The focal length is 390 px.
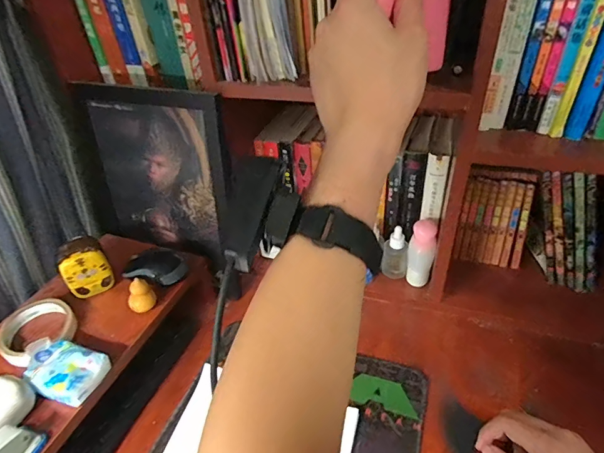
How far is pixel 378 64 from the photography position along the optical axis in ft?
0.90

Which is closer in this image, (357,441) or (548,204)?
(357,441)

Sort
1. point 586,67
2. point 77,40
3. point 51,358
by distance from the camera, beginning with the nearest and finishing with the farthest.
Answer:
point 586,67, point 51,358, point 77,40

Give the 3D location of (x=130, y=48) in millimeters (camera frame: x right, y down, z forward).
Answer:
(-248, -258, 565)

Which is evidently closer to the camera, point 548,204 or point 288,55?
point 288,55

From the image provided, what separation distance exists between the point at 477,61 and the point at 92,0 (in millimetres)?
504

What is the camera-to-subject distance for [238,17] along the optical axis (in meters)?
0.43

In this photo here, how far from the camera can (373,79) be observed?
276 millimetres

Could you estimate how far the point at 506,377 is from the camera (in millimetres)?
521

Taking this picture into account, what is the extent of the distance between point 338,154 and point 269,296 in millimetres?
102

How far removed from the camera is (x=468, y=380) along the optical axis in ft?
1.71

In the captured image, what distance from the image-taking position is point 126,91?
0.52 m

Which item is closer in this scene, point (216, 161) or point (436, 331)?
point (216, 161)

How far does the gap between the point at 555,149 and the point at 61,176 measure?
666 mm

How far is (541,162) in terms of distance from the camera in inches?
16.46

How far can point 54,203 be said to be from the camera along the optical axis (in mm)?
576

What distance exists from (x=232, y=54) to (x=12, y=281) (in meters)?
0.42

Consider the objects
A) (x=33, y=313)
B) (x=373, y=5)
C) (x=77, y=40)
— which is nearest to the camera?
(x=373, y=5)

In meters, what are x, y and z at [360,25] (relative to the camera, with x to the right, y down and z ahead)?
(0.041, -0.140, 0.272)

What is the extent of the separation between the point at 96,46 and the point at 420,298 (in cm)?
62.5

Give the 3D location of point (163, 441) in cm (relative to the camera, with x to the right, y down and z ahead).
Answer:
(-17.0, 26.3, 47.7)

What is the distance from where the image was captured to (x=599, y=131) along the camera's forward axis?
0.42 m

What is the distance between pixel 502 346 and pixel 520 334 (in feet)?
0.12
